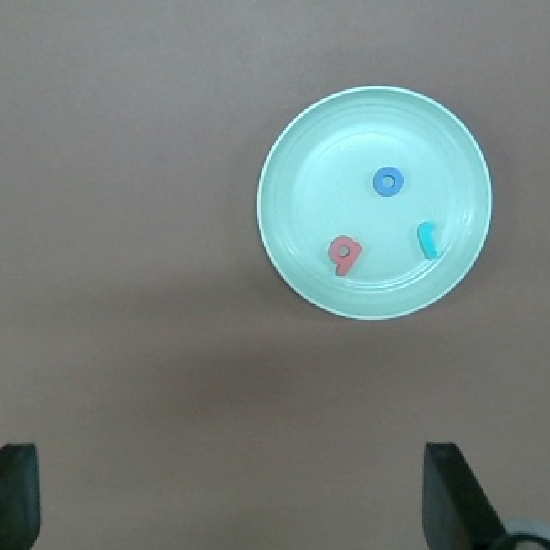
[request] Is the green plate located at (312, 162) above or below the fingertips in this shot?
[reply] Above.
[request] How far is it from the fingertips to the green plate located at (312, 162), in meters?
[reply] Approximately 0.413 meters.
